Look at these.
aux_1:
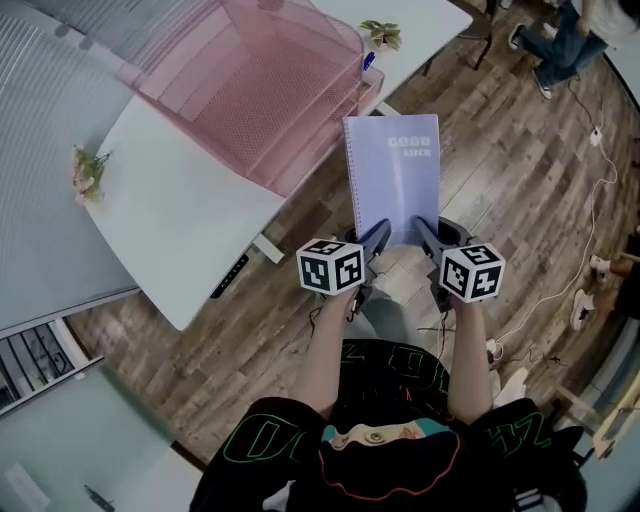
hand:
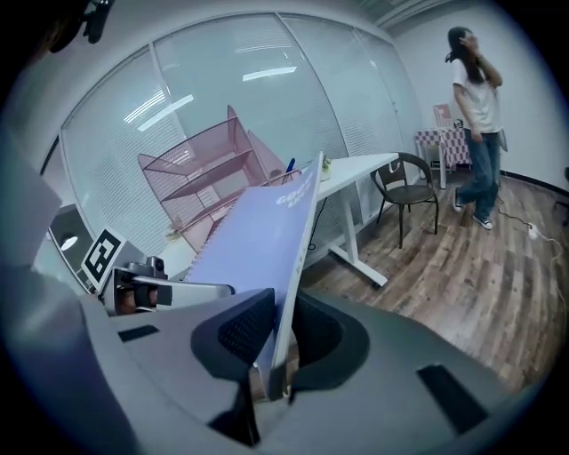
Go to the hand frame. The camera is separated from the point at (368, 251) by 103.7 cm.
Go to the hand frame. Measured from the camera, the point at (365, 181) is 114.2 cm away.
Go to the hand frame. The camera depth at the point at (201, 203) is 51.4 cm.
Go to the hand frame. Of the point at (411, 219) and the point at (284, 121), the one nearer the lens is the point at (284, 121).
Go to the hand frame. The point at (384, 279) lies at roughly 70.3 cm from the camera.
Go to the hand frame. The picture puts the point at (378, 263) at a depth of 89.4 cm.
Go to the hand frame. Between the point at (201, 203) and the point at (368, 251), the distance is 123.1 cm.
